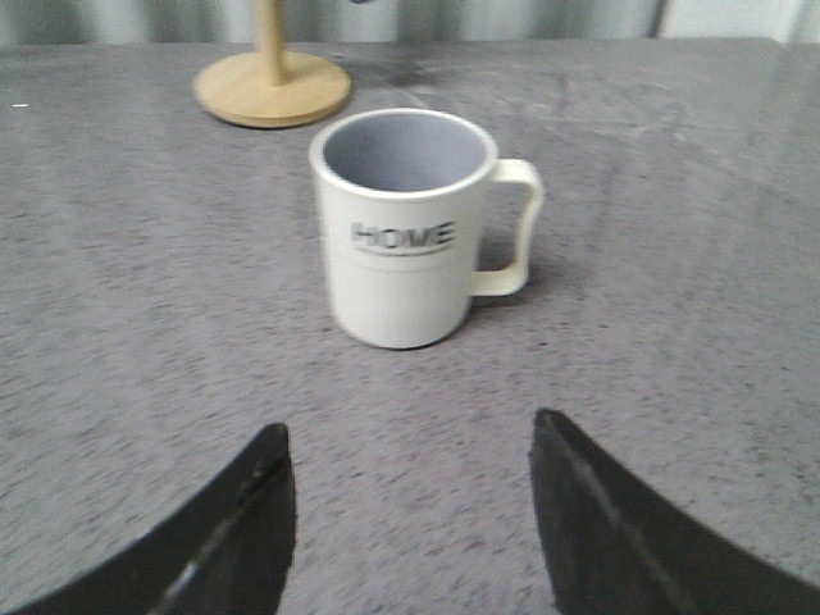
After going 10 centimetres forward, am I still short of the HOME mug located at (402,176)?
yes
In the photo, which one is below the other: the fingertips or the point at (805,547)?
the point at (805,547)
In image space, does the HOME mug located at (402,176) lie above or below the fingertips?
above
